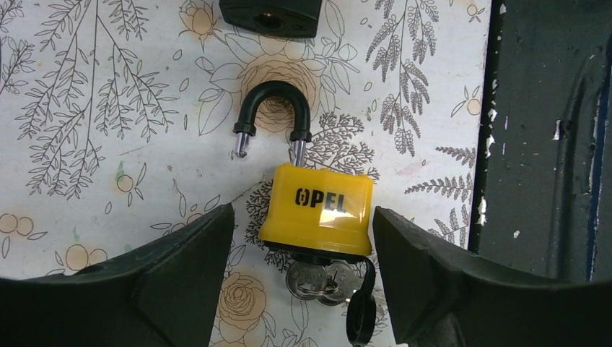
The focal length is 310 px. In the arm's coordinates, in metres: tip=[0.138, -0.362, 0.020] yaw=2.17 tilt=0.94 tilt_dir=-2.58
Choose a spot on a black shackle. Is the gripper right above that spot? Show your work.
Black shackle: pixel (275, 86)
Where the gripper would land: (302, 215)
Offset right in the image ≈ -0.012 m
Offset up in the image ≈ 0.062 m
Image right, in the arm's axes = (cos(yaw), sin(yaw)) = (cos(2.17), sin(2.17)) = (-0.564, 0.826)
Image up, in the arm's axes = (-sin(yaw), cos(yaw)) = (-0.826, -0.564)
Move = offset right * image right + offset up * image up = -0.012 * (-0.564, 0.826) + 0.062 * (-0.826, -0.564) = (-0.044, -0.045) m
New position = tip + move = (0.138, -0.362) + (-0.044, -0.045) = (0.094, -0.407) m
Length of the move = sqrt((-0.044)^2 + (-0.045)^2) = 0.063 m
Lined up (within 0.02 m)? 0.063 >= 0.02, so no
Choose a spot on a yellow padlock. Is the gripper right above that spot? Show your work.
Yellow padlock: pixel (317, 210)
Where the gripper would land: (302, 215)
Offset right in the image ≈ 0.006 m
Offset up in the image ≈ 0.004 m
Image right, in the arm's axes = (cos(yaw), sin(yaw)) = (cos(2.17), sin(2.17)) = (-0.564, 0.826)
Image up, in the arm's axes = (-sin(yaw), cos(yaw)) = (-0.826, -0.564)
Move = offset right * image right + offset up * image up = 0.006 * (-0.564, 0.826) + 0.004 * (-0.826, -0.564) = (-0.007, 0.003) m
New position = tip + move = (0.138, -0.362) + (-0.007, 0.003) = (0.131, -0.359) m
Length of the move = sqrt((-0.007)^2 + 0.003^2) = 0.008 m
Lined up (within 0.02 m)? 0.008 < 0.02, so yes
